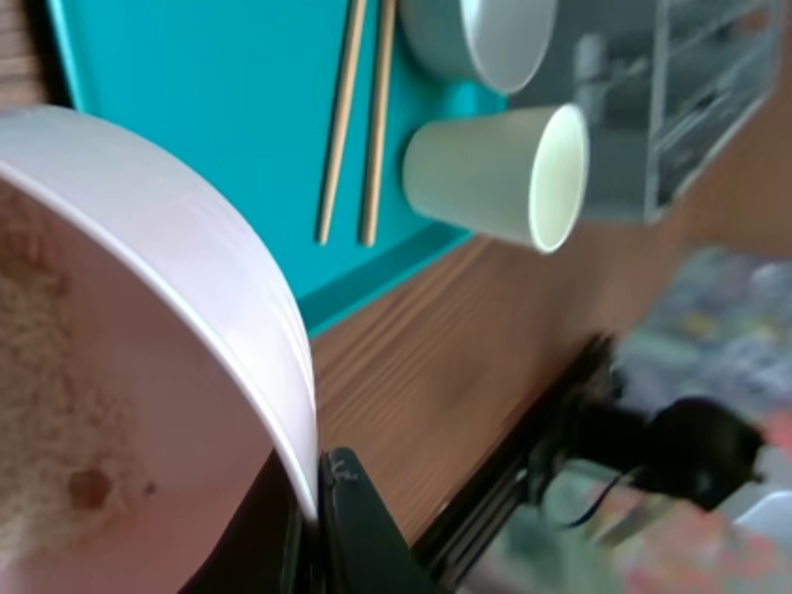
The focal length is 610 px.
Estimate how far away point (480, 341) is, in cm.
48.5
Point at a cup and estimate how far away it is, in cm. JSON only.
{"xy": [493, 168], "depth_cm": 31.2}
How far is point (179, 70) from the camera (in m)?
0.239
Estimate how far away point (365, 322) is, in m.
0.366
